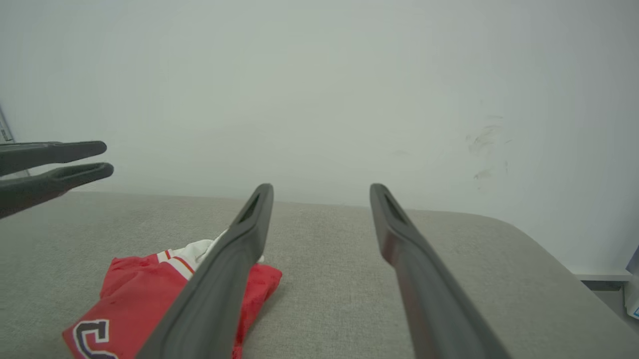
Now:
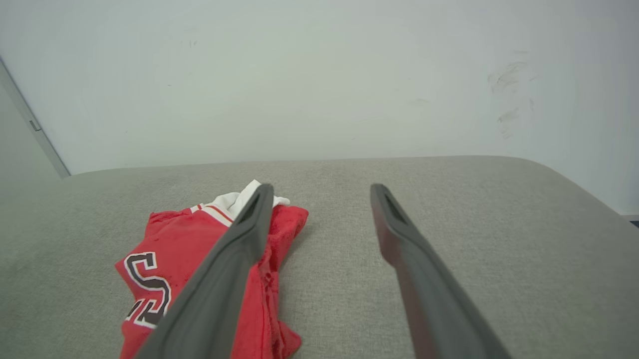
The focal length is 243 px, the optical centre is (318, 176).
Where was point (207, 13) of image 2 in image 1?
[204, 50]
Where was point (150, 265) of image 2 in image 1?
[101, 337]
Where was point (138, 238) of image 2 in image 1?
[96, 284]
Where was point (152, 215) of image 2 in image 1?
[114, 261]
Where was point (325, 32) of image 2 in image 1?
[316, 81]
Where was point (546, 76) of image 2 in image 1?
[519, 141]
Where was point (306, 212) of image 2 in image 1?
[280, 273]
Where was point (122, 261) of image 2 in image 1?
[71, 328]
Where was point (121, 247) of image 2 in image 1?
[75, 293]
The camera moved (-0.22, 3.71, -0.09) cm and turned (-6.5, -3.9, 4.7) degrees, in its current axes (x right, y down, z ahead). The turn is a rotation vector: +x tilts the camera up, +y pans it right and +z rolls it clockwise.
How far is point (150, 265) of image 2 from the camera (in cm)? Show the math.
Same point in image 1: (101, 337)
Lens distortion: too large to triangulate
Depth by eye ≈ 18.3 cm
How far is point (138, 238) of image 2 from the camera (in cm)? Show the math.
Same point in image 1: (96, 284)
Lens distortion: too large to triangulate
Depth by eye ≈ 31.0 cm
